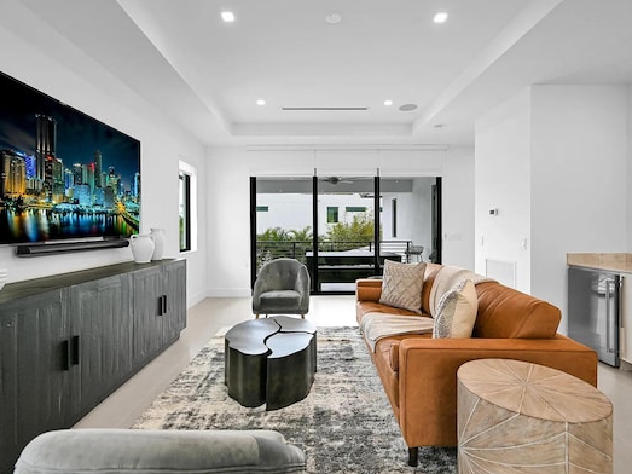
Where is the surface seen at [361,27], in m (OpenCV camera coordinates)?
(0.38, -1.74, 3.31)

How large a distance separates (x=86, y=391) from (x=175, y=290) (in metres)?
1.65

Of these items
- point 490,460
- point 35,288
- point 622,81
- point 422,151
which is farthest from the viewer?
point 422,151

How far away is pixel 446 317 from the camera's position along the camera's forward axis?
2216 mm

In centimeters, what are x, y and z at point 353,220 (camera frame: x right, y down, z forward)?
(68, -30, 728)

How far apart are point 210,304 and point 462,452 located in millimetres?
5209

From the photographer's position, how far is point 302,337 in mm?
2938

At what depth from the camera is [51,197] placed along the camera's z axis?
2.85m

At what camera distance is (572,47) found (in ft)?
10.6

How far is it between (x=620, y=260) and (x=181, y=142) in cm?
556

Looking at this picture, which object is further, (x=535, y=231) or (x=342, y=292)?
(x=342, y=292)

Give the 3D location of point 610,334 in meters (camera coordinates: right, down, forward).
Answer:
(2.59, 0.86, 3.51)

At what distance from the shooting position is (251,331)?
307 centimetres

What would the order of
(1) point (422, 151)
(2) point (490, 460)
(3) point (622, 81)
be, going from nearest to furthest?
(2) point (490, 460) → (3) point (622, 81) → (1) point (422, 151)

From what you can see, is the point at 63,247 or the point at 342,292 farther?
the point at 342,292

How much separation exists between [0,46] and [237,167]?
15.0ft

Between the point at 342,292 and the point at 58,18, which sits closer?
the point at 58,18

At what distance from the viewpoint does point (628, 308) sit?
3.35 meters

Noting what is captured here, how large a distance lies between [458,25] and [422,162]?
3897 mm

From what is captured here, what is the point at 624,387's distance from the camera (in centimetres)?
308

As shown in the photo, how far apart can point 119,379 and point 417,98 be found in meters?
4.55

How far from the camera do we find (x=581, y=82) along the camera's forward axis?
402 centimetres

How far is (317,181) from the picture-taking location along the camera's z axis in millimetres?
7127
